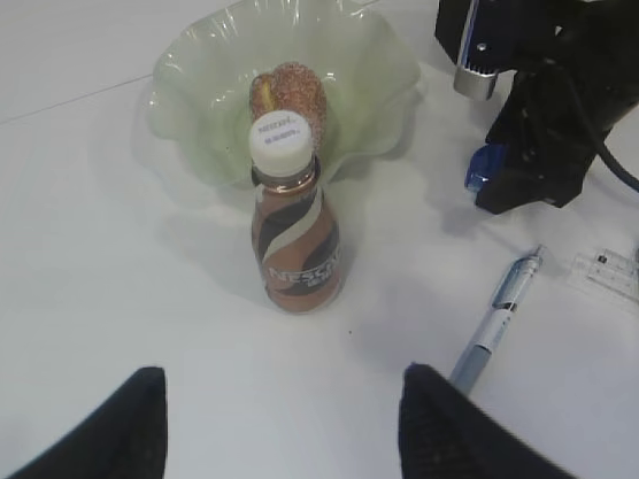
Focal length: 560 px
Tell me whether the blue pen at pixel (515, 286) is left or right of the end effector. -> right
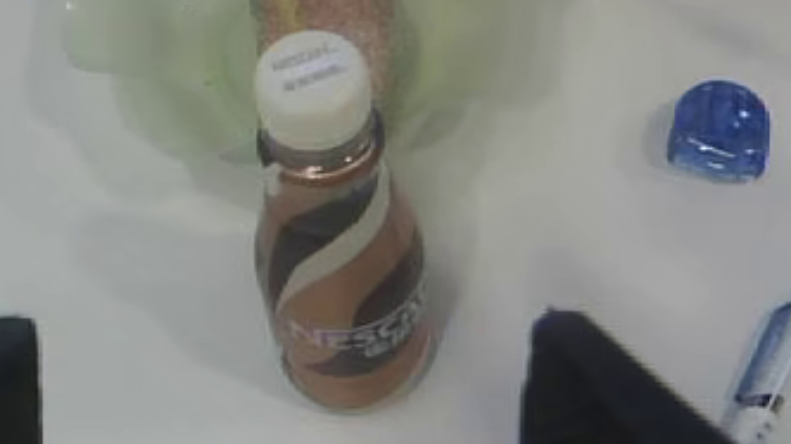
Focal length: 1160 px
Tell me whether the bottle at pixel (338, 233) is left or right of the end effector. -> right
